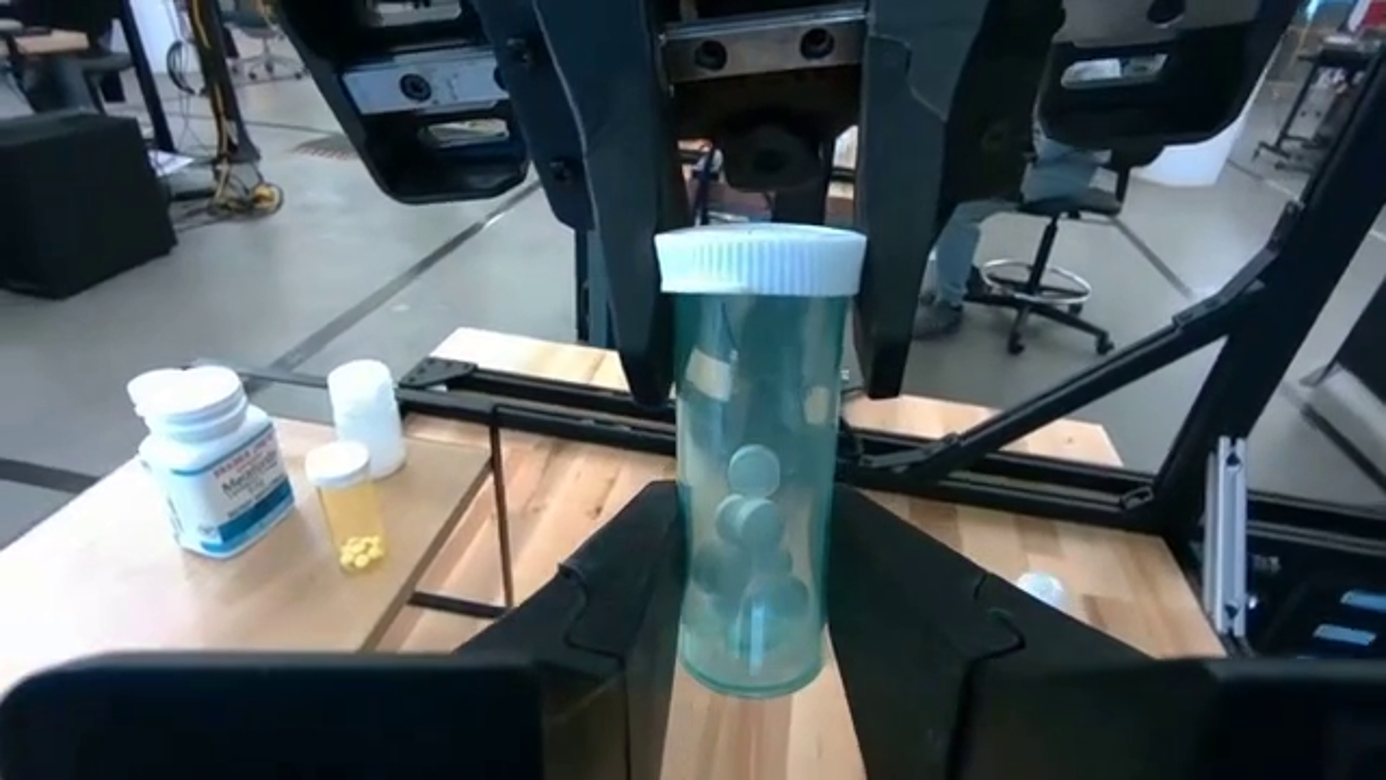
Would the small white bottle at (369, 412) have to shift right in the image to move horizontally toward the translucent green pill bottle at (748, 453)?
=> Yes.
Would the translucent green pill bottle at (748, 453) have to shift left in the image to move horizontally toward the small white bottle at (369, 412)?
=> Yes.
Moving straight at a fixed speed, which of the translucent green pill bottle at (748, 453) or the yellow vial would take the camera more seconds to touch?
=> The yellow vial.
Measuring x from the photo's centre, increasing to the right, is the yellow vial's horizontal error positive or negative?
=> Negative.
